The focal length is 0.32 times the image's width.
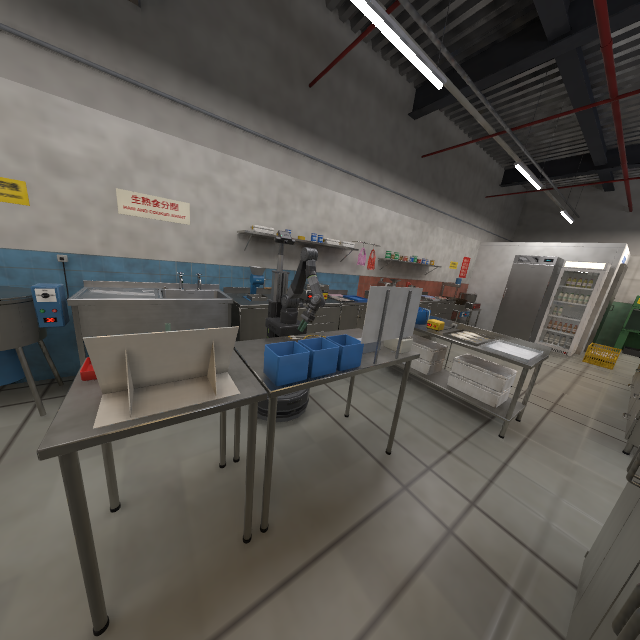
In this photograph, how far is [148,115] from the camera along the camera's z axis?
2.147 m

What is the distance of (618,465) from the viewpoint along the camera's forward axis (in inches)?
77.42

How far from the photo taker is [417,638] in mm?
916

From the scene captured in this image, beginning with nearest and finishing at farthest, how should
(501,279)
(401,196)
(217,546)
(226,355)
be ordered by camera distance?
(226,355) → (217,546) → (401,196) → (501,279)

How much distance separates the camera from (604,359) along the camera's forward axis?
4468 millimetres

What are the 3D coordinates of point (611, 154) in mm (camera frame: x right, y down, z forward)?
(6065, -3444, 4842)

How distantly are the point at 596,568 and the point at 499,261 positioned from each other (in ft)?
22.845

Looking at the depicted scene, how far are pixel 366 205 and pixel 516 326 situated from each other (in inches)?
179.70

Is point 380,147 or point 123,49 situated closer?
point 123,49

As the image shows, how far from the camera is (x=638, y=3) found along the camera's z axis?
6.752ft

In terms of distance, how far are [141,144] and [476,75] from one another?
4.244m

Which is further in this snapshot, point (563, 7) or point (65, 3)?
point (563, 7)

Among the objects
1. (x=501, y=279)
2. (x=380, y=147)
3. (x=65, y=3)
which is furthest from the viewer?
(x=501, y=279)

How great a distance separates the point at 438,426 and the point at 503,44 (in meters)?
4.639

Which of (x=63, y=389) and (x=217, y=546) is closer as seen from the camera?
(x=217, y=546)

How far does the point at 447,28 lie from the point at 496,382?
4.194 meters

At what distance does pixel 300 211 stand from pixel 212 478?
310.8 centimetres

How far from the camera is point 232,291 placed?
299.1cm

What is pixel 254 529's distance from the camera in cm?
121.4

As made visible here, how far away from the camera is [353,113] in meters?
3.314

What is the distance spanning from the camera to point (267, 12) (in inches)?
96.38

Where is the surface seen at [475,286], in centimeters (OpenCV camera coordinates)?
(450.9, -97.1, 674.7)

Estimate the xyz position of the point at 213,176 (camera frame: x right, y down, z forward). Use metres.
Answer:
(-1.171, -1.578, 2.559)
